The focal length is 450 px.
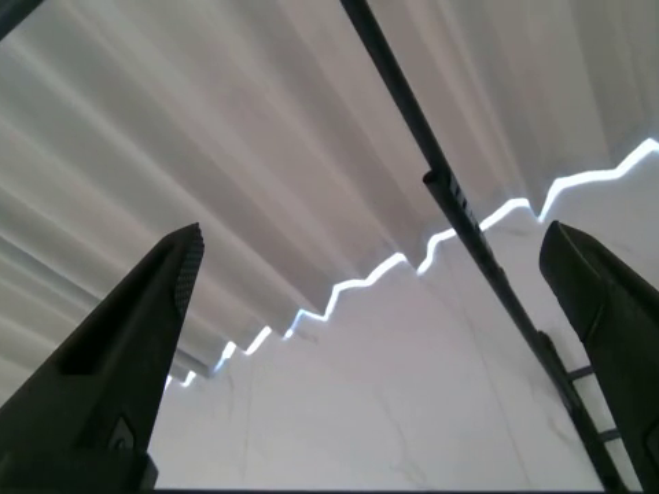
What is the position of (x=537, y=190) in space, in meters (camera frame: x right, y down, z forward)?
(0.616, -0.169, 1.306)

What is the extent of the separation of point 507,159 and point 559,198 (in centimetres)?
22.3

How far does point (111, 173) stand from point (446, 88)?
908 mm

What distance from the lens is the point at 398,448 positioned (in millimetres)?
1130

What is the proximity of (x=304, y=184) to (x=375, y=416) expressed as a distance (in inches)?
26.78

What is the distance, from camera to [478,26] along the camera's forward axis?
40.91 inches

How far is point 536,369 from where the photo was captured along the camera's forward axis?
3.480 feet

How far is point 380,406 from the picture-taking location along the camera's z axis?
1.231 m

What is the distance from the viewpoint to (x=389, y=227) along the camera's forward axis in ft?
4.503

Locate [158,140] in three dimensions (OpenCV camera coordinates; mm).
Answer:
(-442, -276, 1159)

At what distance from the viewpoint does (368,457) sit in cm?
115.9

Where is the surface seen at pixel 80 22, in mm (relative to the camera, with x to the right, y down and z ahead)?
(-540, -487, 966)

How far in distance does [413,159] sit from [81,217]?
37.32 inches

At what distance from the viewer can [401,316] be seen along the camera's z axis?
4.541ft

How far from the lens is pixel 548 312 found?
112.9 cm

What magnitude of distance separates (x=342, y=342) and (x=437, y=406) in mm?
404

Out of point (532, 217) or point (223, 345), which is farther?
point (223, 345)

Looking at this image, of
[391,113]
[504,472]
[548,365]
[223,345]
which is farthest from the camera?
[223,345]

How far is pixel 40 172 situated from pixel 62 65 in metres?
0.301

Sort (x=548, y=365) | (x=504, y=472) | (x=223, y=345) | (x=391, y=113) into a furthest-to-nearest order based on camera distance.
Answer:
(x=223, y=345) > (x=391, y=113) > (x=504, y=472) > (x=548, y=365)

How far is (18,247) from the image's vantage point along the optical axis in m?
1.282

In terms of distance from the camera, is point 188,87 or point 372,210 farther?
point 372,210

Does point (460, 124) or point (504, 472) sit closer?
point (504, 472)
